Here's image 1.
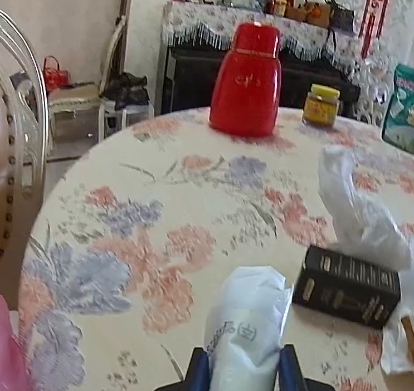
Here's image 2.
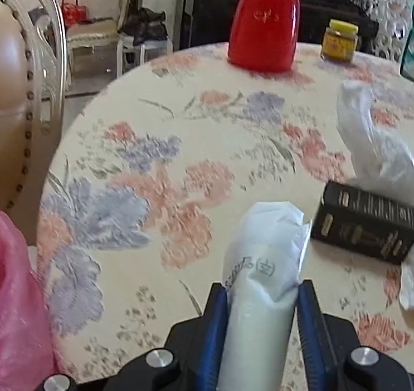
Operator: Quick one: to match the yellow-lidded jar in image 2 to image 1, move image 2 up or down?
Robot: down
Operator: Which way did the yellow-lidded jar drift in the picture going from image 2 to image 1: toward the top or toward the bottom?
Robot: toward the bottom
